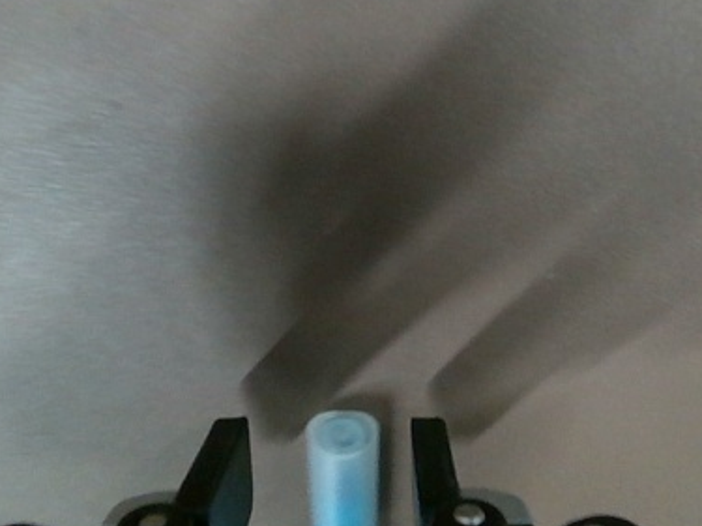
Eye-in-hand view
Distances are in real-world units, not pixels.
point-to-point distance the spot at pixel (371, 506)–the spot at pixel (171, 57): 4.0 inches
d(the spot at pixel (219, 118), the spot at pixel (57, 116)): 1.2 inches
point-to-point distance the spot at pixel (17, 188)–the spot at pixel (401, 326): 3.3 inches
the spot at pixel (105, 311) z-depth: 6.3 inches
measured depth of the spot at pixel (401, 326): 6.2 inches
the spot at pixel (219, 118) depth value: 5.3 inches
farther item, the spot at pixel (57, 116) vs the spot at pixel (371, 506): the spot at pixel (371, 506)
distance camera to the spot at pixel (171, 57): 5.1 inches
